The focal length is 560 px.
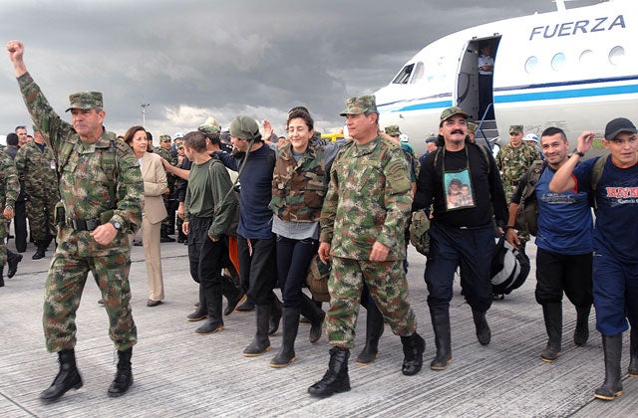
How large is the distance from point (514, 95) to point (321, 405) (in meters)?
10.9

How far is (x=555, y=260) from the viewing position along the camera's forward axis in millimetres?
4234

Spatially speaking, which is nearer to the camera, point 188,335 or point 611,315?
point 611,315

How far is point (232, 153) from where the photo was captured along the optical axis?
475cm

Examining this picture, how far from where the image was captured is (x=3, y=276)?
7.77 meters

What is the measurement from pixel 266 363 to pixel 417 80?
1181 centimetres

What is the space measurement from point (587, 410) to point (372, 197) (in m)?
1.83

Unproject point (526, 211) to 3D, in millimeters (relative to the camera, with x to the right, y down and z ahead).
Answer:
(1714, 21, 4586)

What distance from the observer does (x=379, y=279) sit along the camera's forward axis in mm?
3723

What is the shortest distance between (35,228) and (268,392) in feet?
24.2

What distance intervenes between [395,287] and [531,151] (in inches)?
226

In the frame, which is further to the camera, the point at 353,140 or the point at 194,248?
the point at 194,248

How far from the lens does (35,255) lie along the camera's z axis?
9297mm

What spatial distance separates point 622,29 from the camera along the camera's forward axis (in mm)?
11156

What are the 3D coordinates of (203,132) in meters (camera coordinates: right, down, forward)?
(-1.10, -0.73, 5.32)

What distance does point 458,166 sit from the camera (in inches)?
167

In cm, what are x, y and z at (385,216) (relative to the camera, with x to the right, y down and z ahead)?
(44, 5, 371)

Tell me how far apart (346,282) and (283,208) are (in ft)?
2.72

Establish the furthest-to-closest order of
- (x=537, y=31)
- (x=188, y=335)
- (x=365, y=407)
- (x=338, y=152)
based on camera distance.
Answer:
(x=537, y=31)
(x=188, y=335)
(x=338, y=152)
(x=365, y=407)

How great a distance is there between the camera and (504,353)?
4395mm

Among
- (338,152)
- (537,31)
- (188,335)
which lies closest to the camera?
(338,152)

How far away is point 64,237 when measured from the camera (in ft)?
11.8

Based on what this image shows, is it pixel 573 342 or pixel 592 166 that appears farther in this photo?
pixel 573 342
